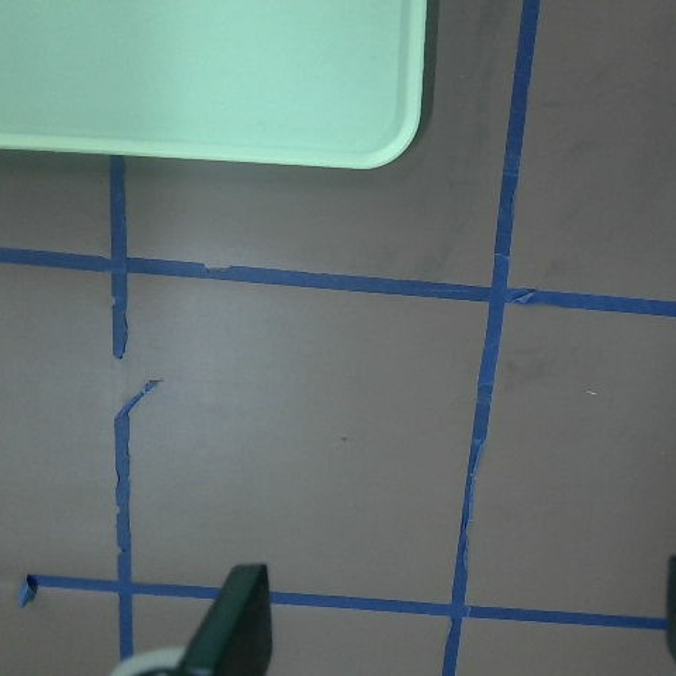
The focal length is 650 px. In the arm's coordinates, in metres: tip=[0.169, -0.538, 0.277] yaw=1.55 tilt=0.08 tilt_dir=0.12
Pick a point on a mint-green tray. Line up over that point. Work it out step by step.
Mint-green tray: pixel (245, 80)
Going straight down, the gripper lands at: (431, 350)
Gap right in the picture: about -0.108 m
Gap up in the picture: about 0.169 m
Picture right, in the arm's axes = (cos(yaw), sin(yaw)) = (cos(1.55), sin(1.55)) = (0.021, 1.000)
Picture up, in the arm's axes = (-sin(yaw), cos(yaw)) = (-1.000, 0.021)
Move = gap right * picture right + gap up * picture up = -0.108 * (0.021, 1.000) + 0.169 * (-1.000, 0.021) = (-0.171, -0.104) m
New position = tip + move = (0.169, -0.538) + (-0.171, -0.104) = (-0.002, -0.642) m
Length of the move = sqrt((-0.171)^2 + (-0.104)^2) = 0.200 m
Lined up before moving (within 0.02 m)? 0.200 >= 0.02, so no
